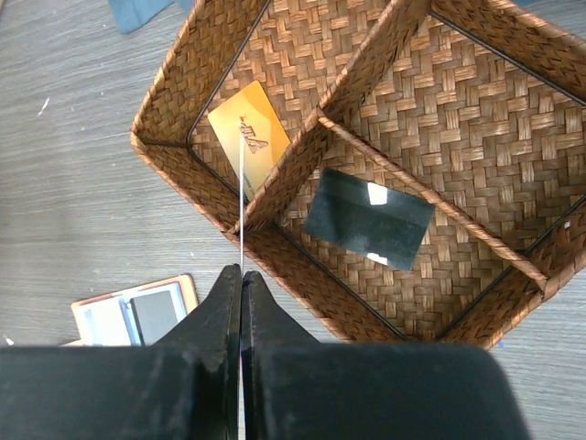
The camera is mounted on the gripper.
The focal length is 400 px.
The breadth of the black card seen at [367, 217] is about 53 mm.
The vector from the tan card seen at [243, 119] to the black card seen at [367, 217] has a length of 128 mm.
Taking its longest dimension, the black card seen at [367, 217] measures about 84 mm.
